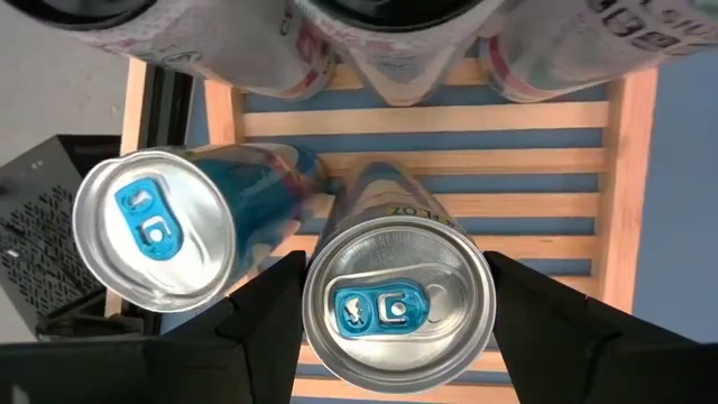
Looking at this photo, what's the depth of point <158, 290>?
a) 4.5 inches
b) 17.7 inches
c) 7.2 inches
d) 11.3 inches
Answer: a
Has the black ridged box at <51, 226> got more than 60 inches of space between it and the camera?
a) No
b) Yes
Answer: a
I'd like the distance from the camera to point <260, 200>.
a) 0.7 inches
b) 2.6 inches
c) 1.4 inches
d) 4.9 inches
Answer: d
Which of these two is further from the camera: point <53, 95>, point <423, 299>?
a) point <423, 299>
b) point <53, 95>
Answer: b
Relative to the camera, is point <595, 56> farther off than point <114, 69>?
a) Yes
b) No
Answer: b
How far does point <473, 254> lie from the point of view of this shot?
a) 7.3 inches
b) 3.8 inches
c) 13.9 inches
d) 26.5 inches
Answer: b
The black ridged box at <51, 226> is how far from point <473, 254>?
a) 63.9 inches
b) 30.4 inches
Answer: b
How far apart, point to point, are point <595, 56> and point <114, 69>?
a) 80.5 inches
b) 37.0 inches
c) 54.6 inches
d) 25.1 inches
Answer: c
